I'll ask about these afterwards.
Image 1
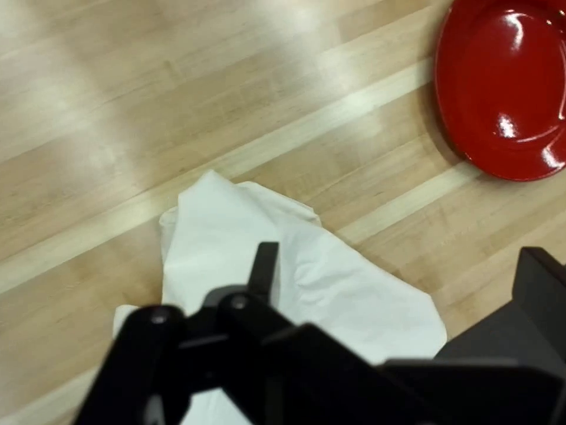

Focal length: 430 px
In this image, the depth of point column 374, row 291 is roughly 44.3 cm.
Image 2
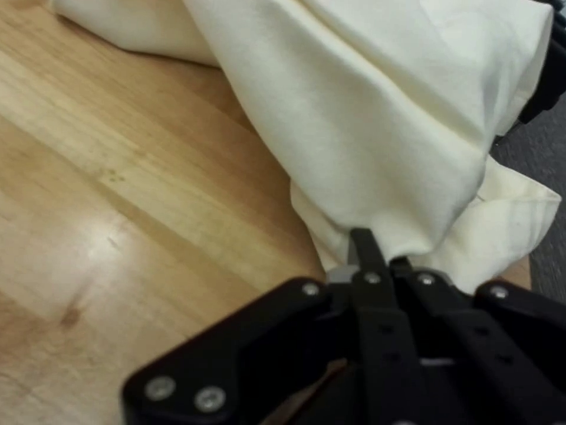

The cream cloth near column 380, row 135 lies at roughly 15.6 cm from the camera.
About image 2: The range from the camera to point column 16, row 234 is 15.0 cm.
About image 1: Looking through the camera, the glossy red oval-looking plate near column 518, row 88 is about 51.2 cm away.
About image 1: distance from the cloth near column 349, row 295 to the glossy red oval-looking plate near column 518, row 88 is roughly 33.4 cm
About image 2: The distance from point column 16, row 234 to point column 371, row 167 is 12.6 cm.
